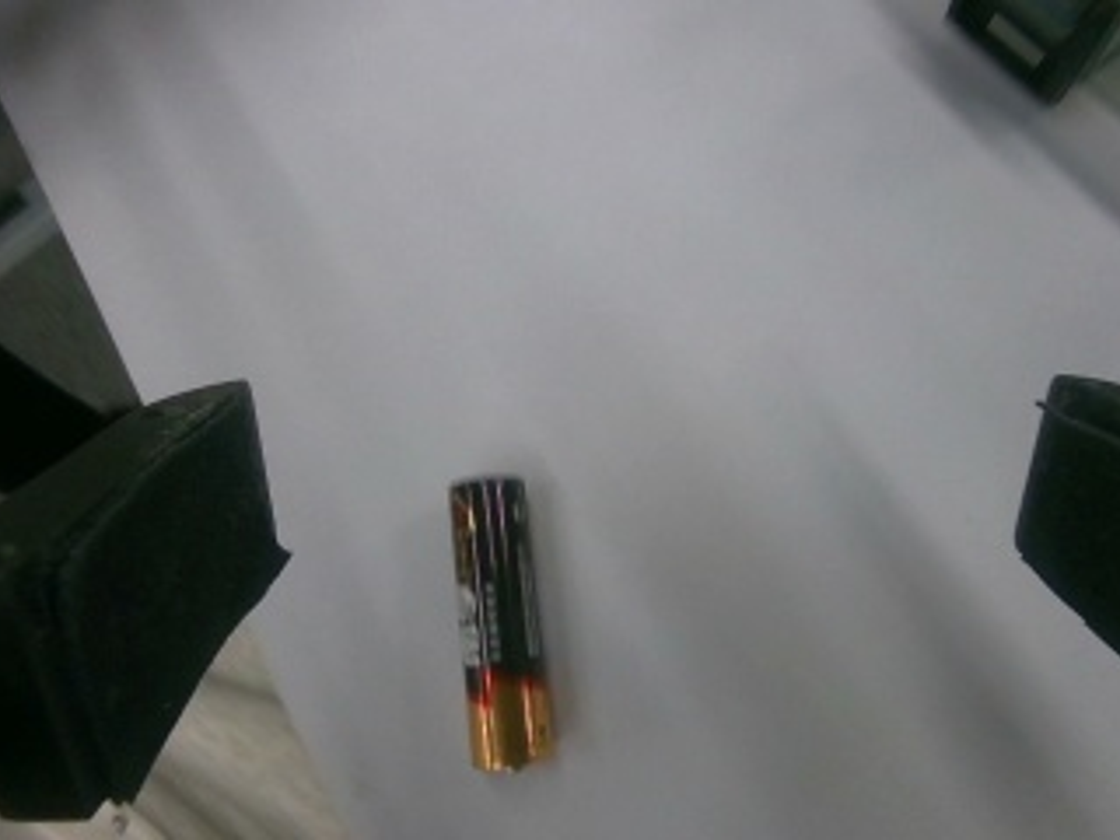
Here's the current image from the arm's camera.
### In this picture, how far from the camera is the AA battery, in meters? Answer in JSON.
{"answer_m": 0.131}

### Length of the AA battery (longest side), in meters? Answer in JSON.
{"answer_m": 0.050}

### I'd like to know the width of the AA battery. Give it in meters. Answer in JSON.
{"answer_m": 0.013}

